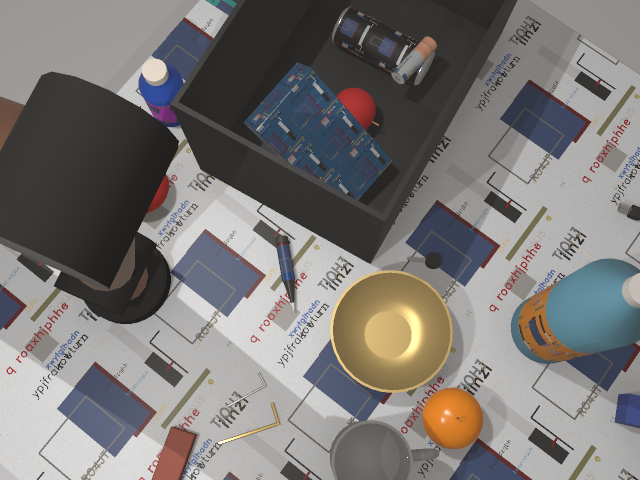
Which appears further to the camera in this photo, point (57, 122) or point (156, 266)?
point (156, 266)

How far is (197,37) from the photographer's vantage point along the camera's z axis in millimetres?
1080

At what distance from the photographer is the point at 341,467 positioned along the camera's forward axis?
94.5 cm

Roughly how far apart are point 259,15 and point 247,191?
222 millimetres

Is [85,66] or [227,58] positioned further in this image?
[85,66]

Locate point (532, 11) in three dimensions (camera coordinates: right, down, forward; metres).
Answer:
(0.300, -0.322, 1.091)

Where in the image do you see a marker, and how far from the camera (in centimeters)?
(286,266), 98.9 centimeters

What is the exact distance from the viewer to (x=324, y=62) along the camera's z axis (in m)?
1.07

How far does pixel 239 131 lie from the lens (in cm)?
104.5

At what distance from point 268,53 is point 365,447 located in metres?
0.52

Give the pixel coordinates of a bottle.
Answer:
(160, 89)

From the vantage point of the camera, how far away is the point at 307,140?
3.033 feet

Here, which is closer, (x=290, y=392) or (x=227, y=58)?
(x=227, y=58)

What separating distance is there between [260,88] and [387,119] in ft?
0.59

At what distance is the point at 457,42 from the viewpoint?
42.37 inches

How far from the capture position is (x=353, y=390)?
970mm

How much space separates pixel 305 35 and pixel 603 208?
0.47 meters

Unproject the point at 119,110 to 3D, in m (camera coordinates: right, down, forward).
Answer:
(-0.105, -0.068, 0.404)

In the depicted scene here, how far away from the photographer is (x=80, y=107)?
0.40 metres
